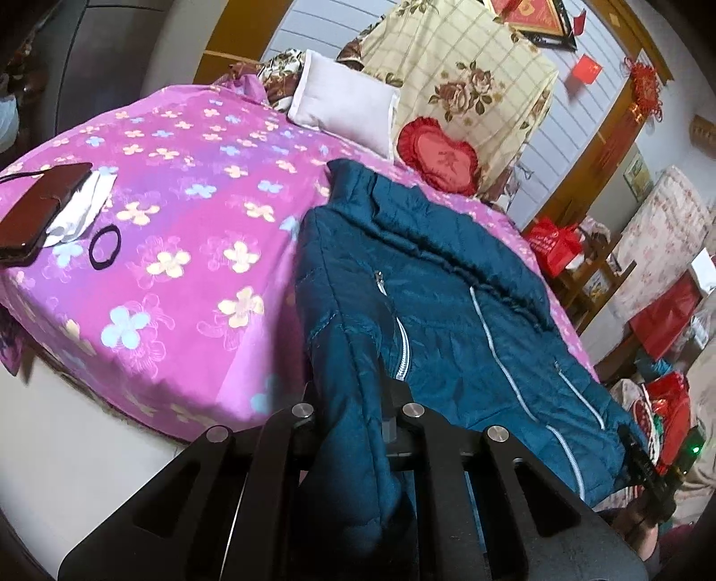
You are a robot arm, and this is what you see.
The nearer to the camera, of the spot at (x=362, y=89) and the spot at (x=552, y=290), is the spot at (x=362, y=89).
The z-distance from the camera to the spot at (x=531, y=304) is 17.5 inches.
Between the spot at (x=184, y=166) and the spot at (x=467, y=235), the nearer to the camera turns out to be the spot at (x=184, y=166).
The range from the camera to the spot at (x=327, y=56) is 32.6 inches.
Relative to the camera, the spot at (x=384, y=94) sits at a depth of 34.3 inches.
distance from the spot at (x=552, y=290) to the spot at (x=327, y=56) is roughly 64.7 inches
